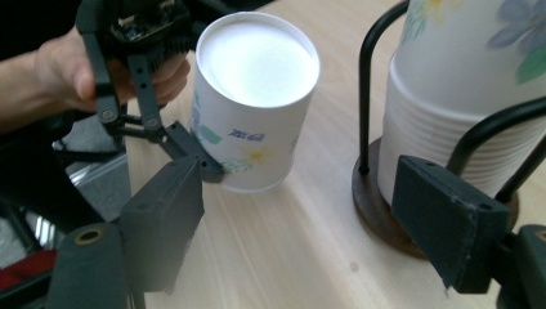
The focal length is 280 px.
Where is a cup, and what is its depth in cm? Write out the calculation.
Location: (256, 56)
Opposite edges: (194, 98), (307, 106)
Size in pixels = sqrt((307 - 194)^2 + (106 - 98)^2) = 113 px
Physical size: about 5.2 cm
Distance = focal length * physical size / size in pixels = 280 * 5.2 / 113 = 12.9 cm
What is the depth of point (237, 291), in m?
0.201
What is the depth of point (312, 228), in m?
0.216
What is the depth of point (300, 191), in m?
0.239
